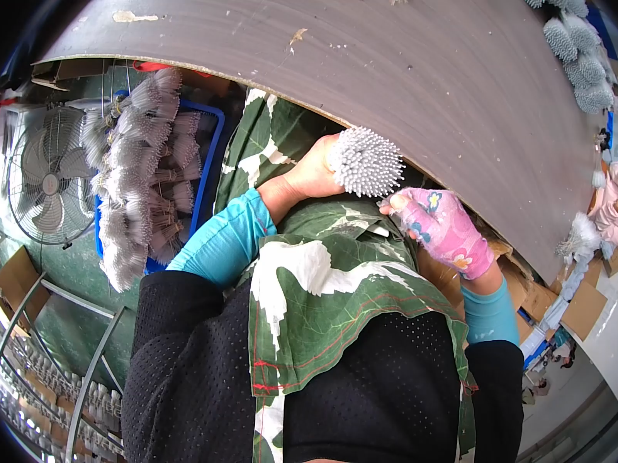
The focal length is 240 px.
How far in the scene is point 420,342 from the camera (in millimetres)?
173

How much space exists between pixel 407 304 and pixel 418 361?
71mm

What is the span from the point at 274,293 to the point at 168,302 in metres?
0.126

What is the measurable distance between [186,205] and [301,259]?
0.597m

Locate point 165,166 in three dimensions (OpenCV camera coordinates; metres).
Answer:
(-0.440, -0.204, 0.607)

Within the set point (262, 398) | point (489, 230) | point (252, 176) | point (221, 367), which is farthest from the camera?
point (489, 230)

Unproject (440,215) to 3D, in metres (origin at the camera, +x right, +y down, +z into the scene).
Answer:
(0.131, -0.018, 0.212)

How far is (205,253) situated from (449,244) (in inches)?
10.72

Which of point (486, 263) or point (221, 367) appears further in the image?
point (486, 263)

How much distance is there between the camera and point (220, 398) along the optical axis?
120 mm

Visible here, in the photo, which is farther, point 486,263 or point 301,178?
point 301,178

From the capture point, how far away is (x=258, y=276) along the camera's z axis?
181 mm

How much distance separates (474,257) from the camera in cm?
19.8

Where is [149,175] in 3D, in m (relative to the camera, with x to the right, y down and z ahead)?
(-0.411, -0.150, 0.496)

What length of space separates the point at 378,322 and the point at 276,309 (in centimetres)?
9.3

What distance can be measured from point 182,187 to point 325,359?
2.200 feet

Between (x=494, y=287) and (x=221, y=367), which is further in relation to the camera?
(x=494, y=287)

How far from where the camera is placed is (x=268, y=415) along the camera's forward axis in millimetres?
113

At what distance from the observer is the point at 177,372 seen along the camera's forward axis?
0.436 ft

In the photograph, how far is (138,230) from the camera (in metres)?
0.513

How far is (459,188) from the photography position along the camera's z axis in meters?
0.295

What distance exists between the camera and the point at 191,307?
0.668 ft

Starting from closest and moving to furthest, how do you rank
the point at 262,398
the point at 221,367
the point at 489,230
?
the point at 262,398, the point at 221,367, the point at 489,230
